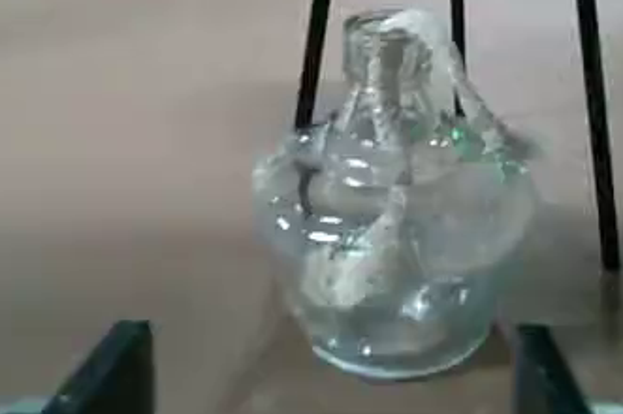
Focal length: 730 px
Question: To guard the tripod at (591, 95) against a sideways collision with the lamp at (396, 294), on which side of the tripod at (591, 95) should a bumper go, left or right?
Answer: left

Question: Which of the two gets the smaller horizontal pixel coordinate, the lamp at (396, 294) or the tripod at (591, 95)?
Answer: the lamp

